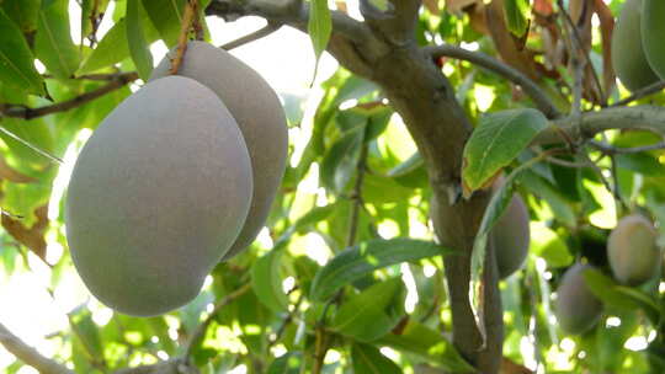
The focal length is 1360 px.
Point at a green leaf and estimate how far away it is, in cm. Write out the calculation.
Location: (368, 262)
Endpoints: (312, 283), (451, 250)
Apparent size = sqrt((451 - 312)**2 + (283 - 250)**2) = 143 px
Real size ~ 12.7 cm
Depth = focal length * real size / apparent size = 1360 * 12.7 / 143 = 120.8 cm
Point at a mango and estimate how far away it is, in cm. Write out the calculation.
Location: (157, 197)
Endpoints: (117, 310), (196, 81)
Apparent size = sqrt((196 - 117)**2 + (310 - 81)**2) = 242 px
Real size ~ 14.3 cm
Depth = focal length * real size / apparent size = 1360 * 14.3 / 242 = 80.4 cm
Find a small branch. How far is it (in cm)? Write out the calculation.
Location: (501, 71)
Endpoints: (425, 47), (562, 115)
Apparent size = sqrt((562 - 425)**2 + (115 - 47)**2) = 153 px
Real size ~ 12.9 cm
Depth = focal length * real size / apparent size = 1360 * 12.9 / 153 = 114.7 cm
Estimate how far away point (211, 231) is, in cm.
81.4
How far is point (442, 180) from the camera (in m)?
1.19
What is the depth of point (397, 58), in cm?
111.5
